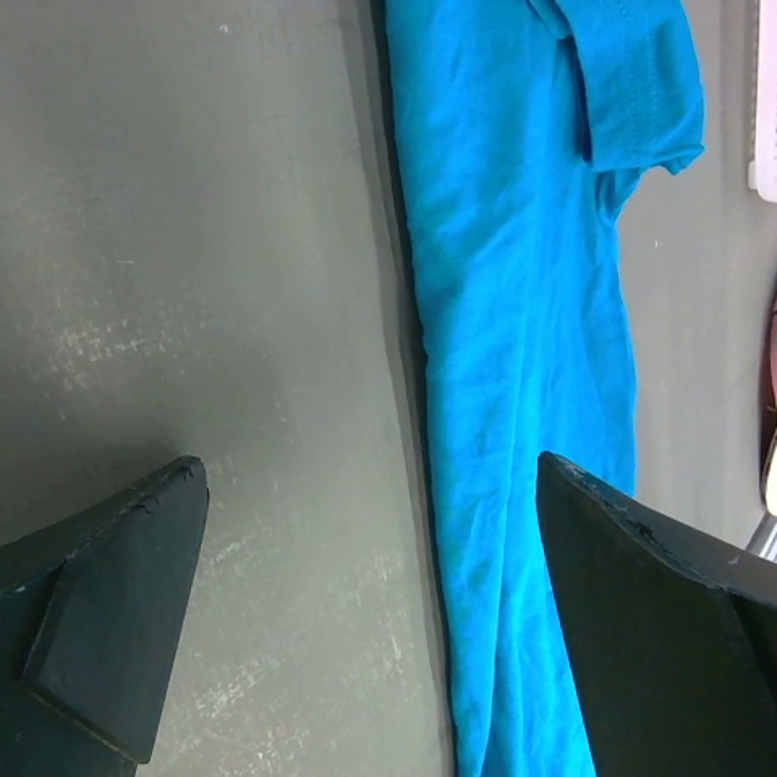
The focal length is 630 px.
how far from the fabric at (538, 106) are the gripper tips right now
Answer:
The fabric at (538, 106) is 132 mm away.
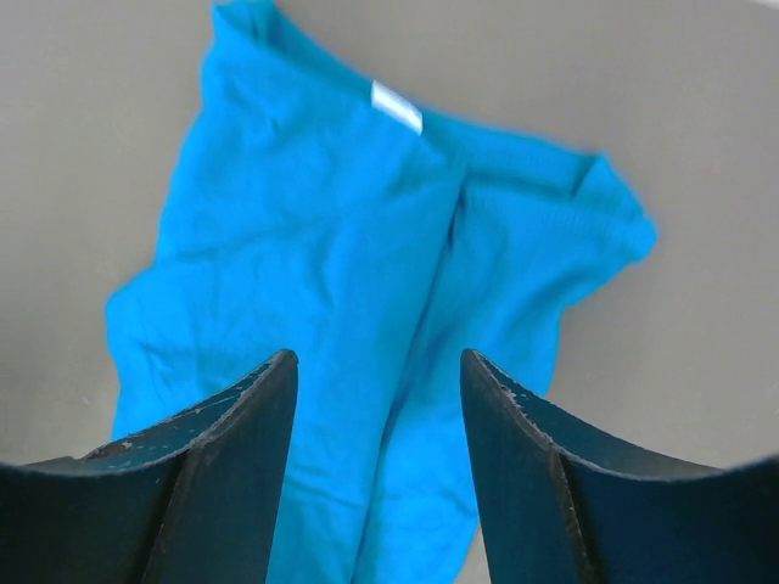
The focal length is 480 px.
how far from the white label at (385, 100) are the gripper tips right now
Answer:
The white label at (385, 100) is 100 mm away.
